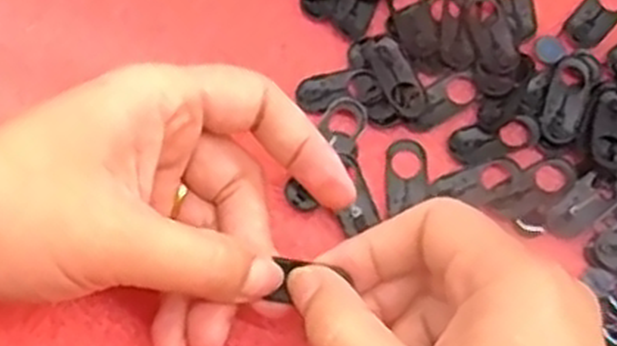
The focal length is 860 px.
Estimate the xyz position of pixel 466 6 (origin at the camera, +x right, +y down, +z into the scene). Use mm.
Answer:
(57, -60, 314)

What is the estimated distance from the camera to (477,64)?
30.6cm

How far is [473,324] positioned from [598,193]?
98 millimetres

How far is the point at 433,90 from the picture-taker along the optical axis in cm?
30.8

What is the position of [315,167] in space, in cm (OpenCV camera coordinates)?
(0.2, -0.2, 26.5)

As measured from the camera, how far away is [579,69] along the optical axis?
0.31 meters

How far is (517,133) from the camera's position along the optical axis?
0.30 m

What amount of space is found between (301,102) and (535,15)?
9.1cm

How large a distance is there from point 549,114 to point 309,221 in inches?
3.59

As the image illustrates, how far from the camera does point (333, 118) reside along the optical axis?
30.0 centimetres

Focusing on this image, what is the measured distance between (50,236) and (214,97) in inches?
2.55

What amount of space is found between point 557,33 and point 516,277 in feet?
0.41

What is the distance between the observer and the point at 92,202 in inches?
8.83

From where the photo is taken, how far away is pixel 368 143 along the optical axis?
30.0cm

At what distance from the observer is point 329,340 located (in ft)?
0.76

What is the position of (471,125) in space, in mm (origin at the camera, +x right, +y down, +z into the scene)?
(57, -16, 303)

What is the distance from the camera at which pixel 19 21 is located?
31.2cm
